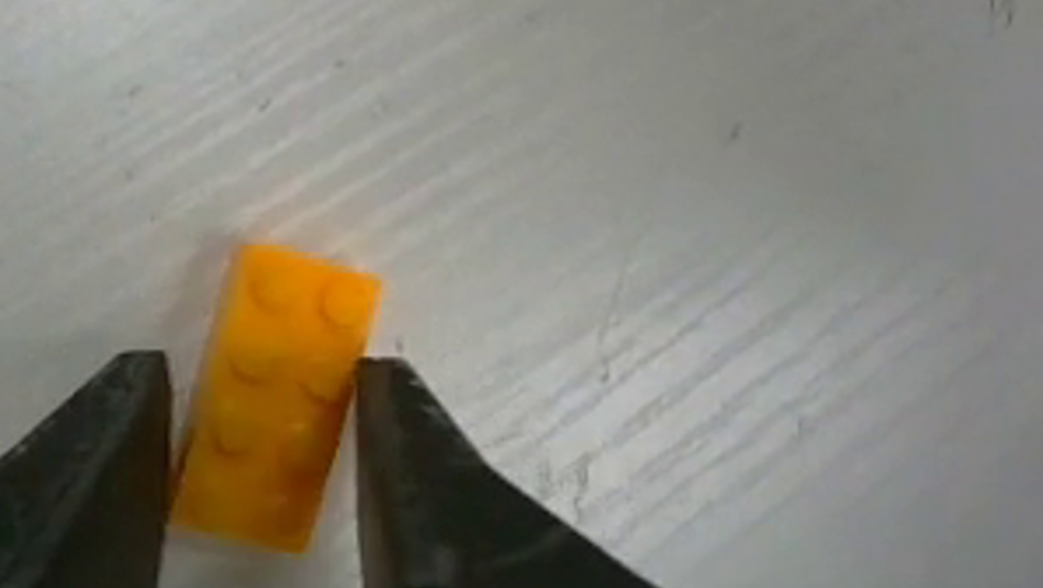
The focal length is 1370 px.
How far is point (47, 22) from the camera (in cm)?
15.2
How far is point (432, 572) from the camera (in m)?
0.088
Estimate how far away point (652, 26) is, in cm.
16.8
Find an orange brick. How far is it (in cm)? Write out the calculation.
Pixel: (299, 313)
Edges: (233, 536), (312, 260)
Size in pixels = sqrt((312 - 233)^2 + (536 - 260)^2) = 287 px
True size: about 3.1 cm
Distance = focal length * true size / size in pixels = 1370 * 3.1 / 287 = 14.8 cm
